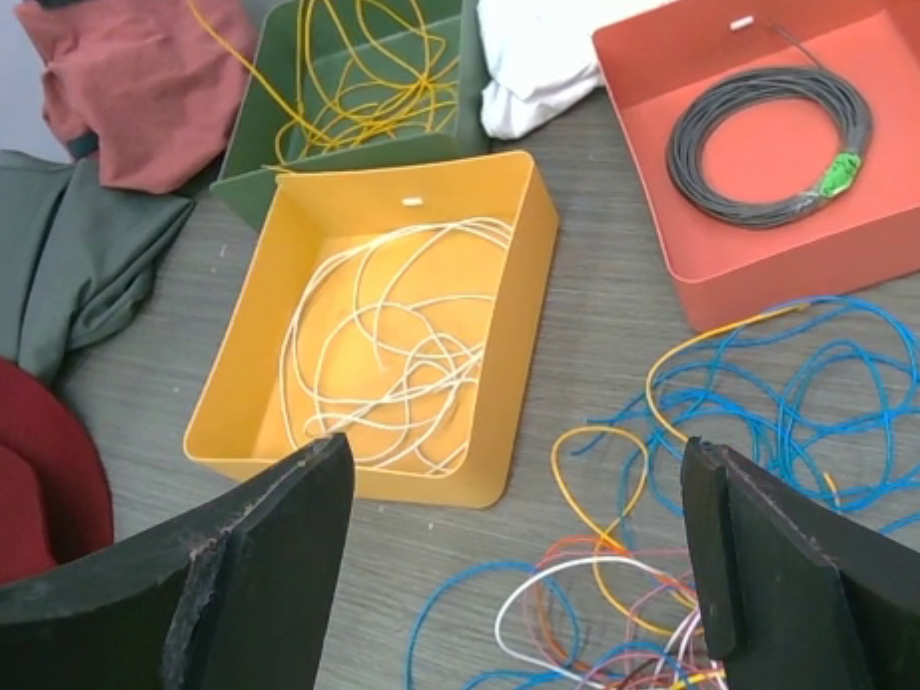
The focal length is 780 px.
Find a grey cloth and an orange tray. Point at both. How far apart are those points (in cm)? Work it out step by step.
Grey cloth: pixel (30, 254), depth ≈ 57.8 cm
Orange tray: pixel (849, 274), depth ≈ 39.7 cm
Difference across the image ≈ 53.7 cm
Depth difference = 57.8 - 39.7 = 18.1 cm
Total distance = √(difference across the image² + depth difference²) = √(53.7² + 18.1²) = 56.7 cm
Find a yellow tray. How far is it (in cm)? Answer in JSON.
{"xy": [523, 322], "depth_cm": 44.7}
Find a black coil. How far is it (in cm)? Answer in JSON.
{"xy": [763, 130], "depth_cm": 48.2}
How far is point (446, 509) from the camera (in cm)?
43.7
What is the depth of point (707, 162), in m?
0.48
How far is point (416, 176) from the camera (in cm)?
48.1
